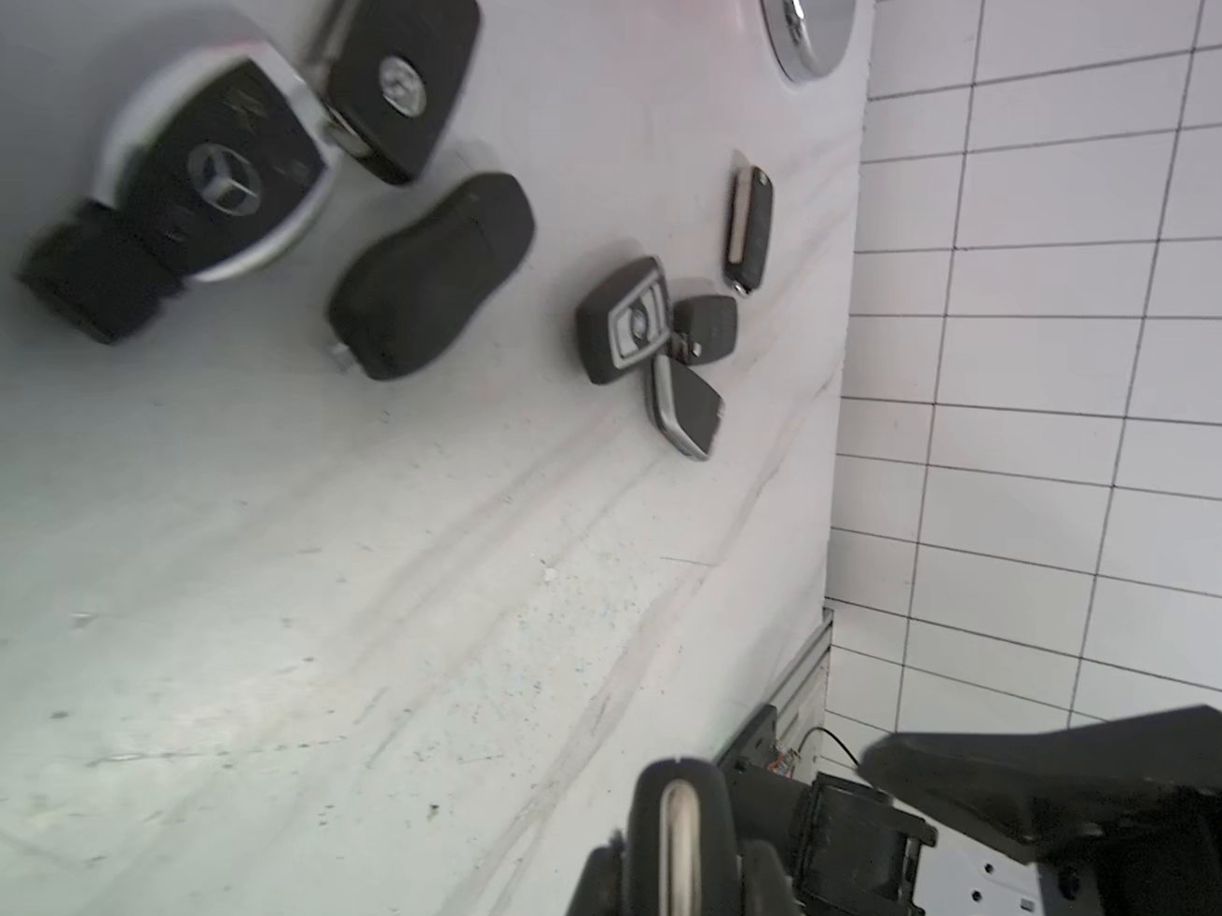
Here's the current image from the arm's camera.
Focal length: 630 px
- Ignore everything else; how wide is the buttoned car key @ (622,314), in centimetres? Number only.
= 4.0
- Give me the range from the camera to the buttoned car key @ (622,314). (Unit: centimetres) Number only.
= 26.9
